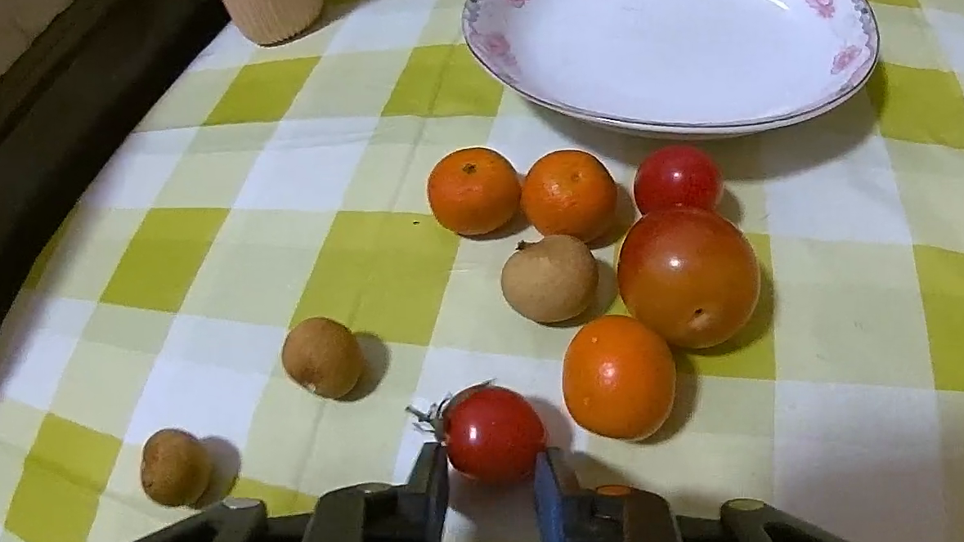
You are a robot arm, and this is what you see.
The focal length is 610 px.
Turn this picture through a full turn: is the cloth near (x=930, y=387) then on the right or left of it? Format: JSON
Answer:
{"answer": "right"}
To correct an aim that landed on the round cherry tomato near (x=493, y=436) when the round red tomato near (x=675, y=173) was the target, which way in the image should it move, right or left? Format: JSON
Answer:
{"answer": "right"}
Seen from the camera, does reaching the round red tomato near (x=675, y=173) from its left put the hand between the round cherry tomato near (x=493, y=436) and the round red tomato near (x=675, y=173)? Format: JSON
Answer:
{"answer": "yes"}
